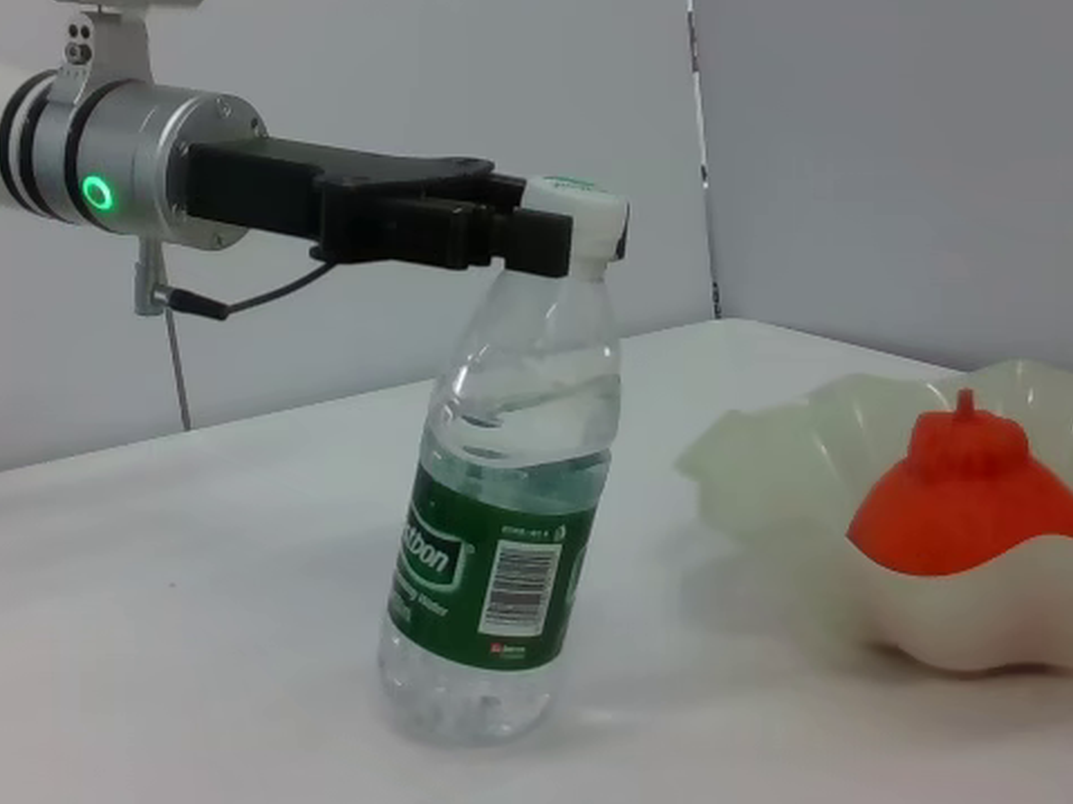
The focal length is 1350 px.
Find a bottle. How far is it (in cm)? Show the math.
Pixel: (520, 428)
Endpoints: (450, 742), (575, 182)
Size in the image = √((575 - 450)² + (742 - 182)²) = 574 px
Actual size ≈ 18.3 cm
Distance from the camera = focal length · actual size / size in the image = 1350 · 18.3 / 574 = 43.0 cm
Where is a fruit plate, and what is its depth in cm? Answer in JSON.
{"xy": [785, 478], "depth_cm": 55.0}
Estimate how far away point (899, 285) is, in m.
0.857
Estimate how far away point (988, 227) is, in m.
0.781
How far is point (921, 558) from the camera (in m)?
0.440
